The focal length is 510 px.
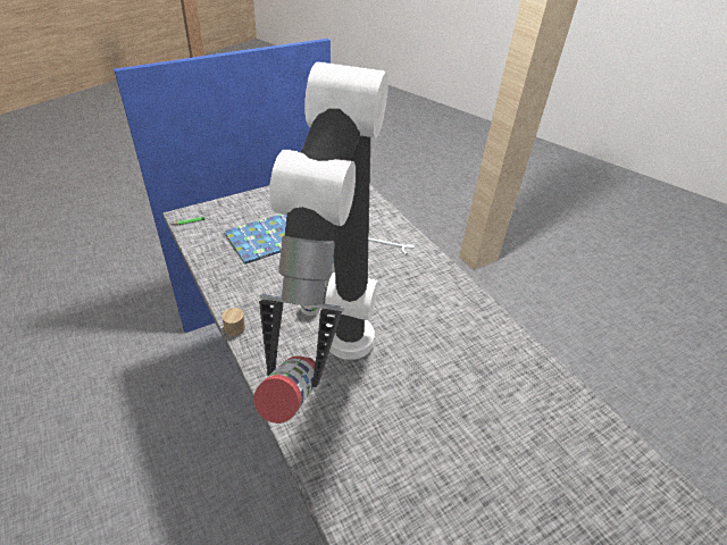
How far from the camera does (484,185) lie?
2.302 metres

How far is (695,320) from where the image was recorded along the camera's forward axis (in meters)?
2.394

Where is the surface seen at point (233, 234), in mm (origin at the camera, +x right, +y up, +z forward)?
(-383, 112, 1477)

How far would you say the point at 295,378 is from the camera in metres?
0.680

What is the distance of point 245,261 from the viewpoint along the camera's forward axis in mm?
1392

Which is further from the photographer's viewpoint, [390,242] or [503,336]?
[390,242]

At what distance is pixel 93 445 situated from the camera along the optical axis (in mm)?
1747

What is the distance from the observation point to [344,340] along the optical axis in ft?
3.814

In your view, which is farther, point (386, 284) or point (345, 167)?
point (386, 284)

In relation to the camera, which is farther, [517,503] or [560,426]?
[560,426]

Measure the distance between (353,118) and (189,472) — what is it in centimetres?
146.8

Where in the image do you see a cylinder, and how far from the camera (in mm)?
(233, 321), 1176 mm

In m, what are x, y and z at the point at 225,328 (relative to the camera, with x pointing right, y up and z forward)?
(-0.329, -0.133, 1.195)

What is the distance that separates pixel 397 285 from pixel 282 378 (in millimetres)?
744

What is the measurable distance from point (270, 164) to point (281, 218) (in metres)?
0.401

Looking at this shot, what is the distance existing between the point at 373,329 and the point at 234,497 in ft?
2.860

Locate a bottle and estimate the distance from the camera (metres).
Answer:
(285,390), 0.656 metres

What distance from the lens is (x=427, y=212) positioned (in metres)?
2.920

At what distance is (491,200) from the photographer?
229.3 centimetres

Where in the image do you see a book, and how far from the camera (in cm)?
(258,239), 146.8 cm
